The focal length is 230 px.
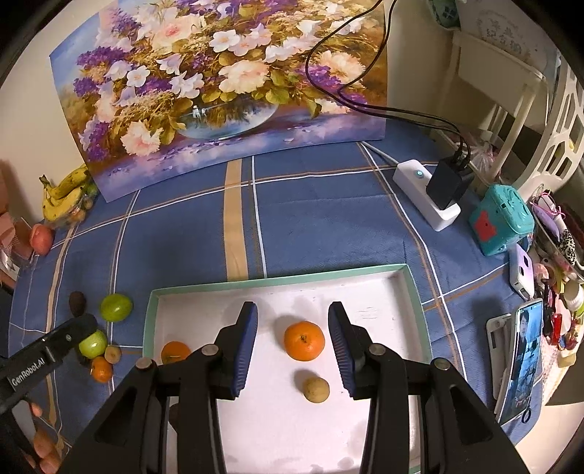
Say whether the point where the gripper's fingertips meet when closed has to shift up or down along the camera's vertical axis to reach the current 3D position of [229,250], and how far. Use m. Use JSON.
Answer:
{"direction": "up", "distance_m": 0.036}

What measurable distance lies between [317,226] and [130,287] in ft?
0.896

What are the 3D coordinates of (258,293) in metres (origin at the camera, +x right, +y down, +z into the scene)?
(-0.036, 0.047, 0.239)

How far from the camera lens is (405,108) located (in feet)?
1.281

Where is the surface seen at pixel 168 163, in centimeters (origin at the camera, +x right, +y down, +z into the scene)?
(-21.9, -15.6, 33.7)

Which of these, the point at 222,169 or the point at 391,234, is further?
the point at 222,169

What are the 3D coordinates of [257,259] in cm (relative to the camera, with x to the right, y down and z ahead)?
(-3.9, 1.0, 26.1)

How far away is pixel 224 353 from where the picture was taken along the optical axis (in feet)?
0.247

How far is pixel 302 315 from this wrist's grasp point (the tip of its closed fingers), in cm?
10.4

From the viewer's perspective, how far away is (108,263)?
0.277 meters

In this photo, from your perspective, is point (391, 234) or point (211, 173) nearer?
point (391, 234)

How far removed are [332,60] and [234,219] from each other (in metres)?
0.293

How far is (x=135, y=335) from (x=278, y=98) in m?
0.399

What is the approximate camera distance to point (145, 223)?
0.308 metres

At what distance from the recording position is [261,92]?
282mm

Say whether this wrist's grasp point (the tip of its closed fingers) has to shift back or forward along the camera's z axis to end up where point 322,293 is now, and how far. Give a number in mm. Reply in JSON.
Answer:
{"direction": "forward", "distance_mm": 108}

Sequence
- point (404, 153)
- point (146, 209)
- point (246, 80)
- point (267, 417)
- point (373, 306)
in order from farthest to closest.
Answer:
point (404, 153), point (146, 209), point (246, 80), point (373, 306), point (267, 417)

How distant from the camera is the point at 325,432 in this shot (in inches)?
6.46

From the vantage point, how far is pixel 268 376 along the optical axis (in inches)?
7.80

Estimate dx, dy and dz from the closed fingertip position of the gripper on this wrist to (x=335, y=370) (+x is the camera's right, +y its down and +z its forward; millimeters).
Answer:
(43, 83, 67)

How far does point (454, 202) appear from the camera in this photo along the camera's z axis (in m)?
0.239

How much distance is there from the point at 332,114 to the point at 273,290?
30.0cm

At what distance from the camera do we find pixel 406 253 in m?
0.249

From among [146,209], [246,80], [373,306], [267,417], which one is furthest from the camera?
[146,209]

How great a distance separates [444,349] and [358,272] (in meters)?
0.141

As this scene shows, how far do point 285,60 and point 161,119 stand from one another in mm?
219

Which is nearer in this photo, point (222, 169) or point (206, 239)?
point (206, 239)
